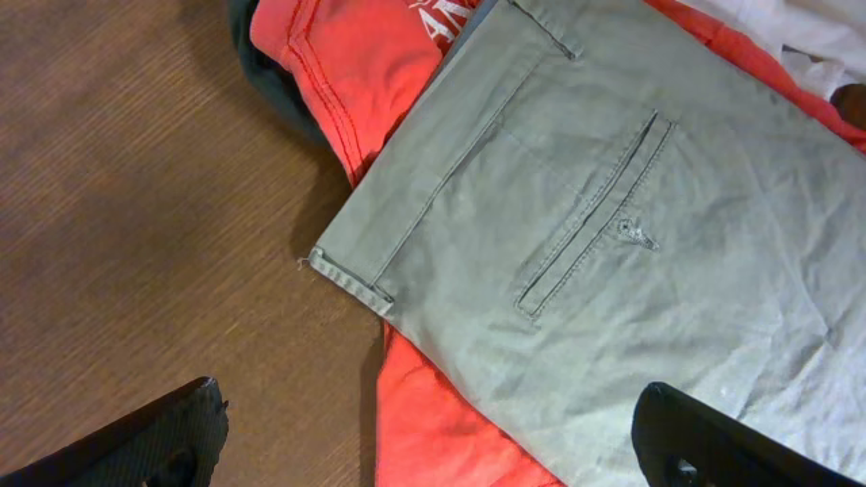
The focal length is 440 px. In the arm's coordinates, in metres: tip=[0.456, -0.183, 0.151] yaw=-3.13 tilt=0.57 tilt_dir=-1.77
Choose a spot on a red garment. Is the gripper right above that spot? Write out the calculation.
Red garment: pixel (353, 46)
Spot straight below the gripper: (394, 338)
Error right in the image ≈ -0.024 m
Error up in the image ≈ 0.144 m
Image right, in the arm's axes = (cos(yaw), sin(yaw)) = (cos(-3.13), sin(-3.13)) = (-1.000, -0.012)
Image up, in the arm's axes = (-sin(yaw), cos(yaw)) = (0.012, -1.000)
Move = error right · image right + error up · image up = -0.024 · (-1.000, -0.012) + 0.144 · (0.012, -1.000) = (0.026, -0.144) m
New position = tip + move = (0.456, -0.183) + (0.026, -0.144) = (0.482, -0.327) m
Length of the move = √(0.026² + (-0.144)²) = 0.146 m
Lined up (within 0.02 m)? 0.146 ≥ 0.02, so no
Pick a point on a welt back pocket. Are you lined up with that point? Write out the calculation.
Welt back pocket: pixel (573, 241)
Spot straight below the gripper: (394, 338)
Error right in the image ≈ 0.094 m
Error up in the image ≈ 0.053 m
Image right, in the arm's axes = (cos(yaw), sin(yaw)) = (cos(-3.13), sin(-3.13)) = (-1.000, -0.012)
Image up, in the arm's axes = (-sin(yaw), cos(yaw)) = (0.012, -1.000)
Move = error right · image right + error up · image up = 0.094 · (-1.000, -0.012) + 0.053 · (0.012, -1.000) = (-0.093, -0.054) m
New position = tip + move = (0.456, -0.183) + (-0.093, -0.054) = (0.363, -0.237) m
Length of the move = √((-0.093)² + (-0.054)²) = 0.108 m
Lined up (within 0.02 m)? 0.108 ≥ 0.02, so no
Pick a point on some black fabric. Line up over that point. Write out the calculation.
Black fabric: pixel (275, 83)
Spot straight below the gripper: (394, 338)
Error right in the image ≈ -0.062 m
Error up in the image ≈ 0.127 m
Image right, in the arm's axes = (cos(yaw), sin(yaw)) = (cos(-3.13), sin(-3.13)) = (-1.000, -0.012)
Image up, in the arm's axes = (-sin(yaw), cos(yaw)) = (0.012, -1.000)
Move = error right · image right + error up · image up = -0.062 · (-1.000, -0.012) + 0.127 · (0.012, -1.000) = (0.064, -0.126) m
New position = tip + move = (0.456, -0.183) + (0.064, -0.126) = (0.520, -0.309) m
Length of the move = √(0.064² + (-0.126)²) = 0.141 m
Lined up before moving (within 0.02 m)? 0.141 ≥ 0.02, so no
